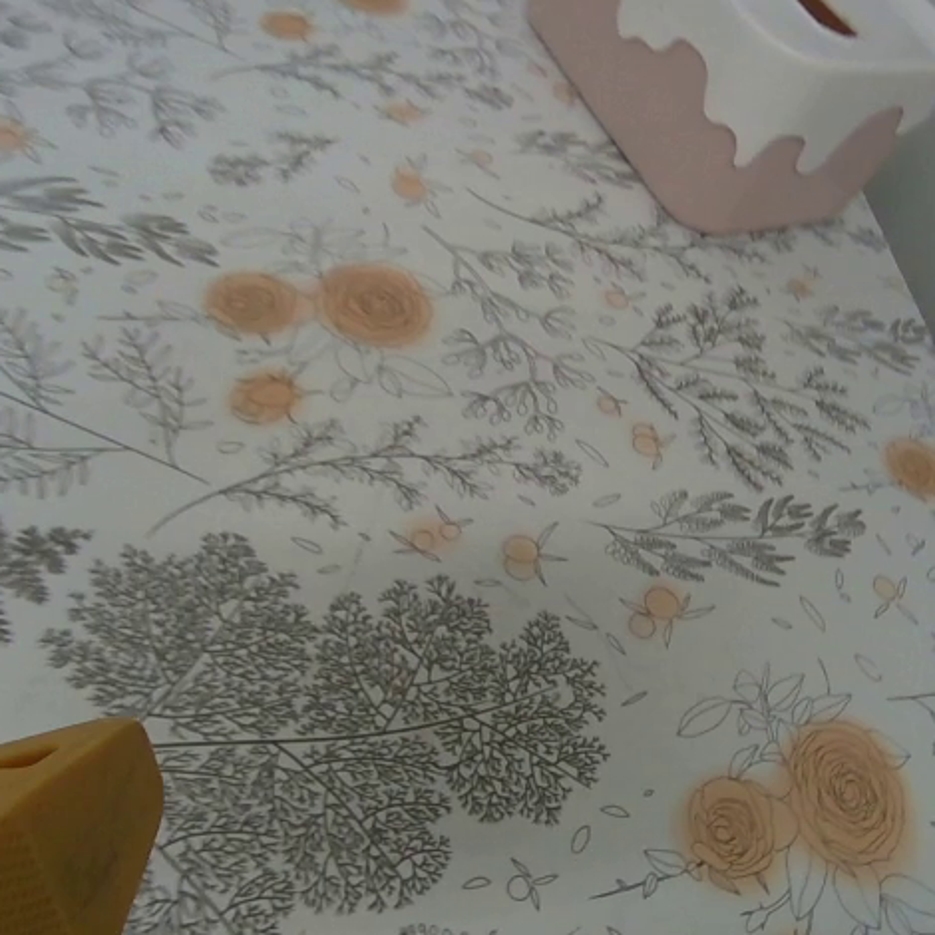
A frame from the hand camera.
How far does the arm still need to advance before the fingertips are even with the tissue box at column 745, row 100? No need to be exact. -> roughly 10 inches
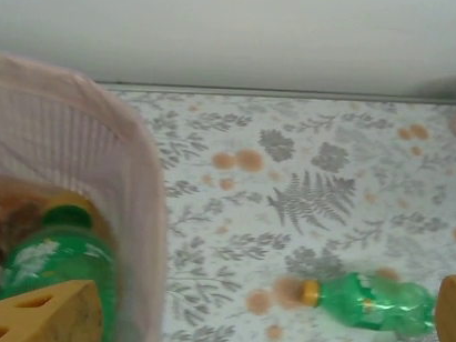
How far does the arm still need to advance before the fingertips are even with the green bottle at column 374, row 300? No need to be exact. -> roughly 12 inches
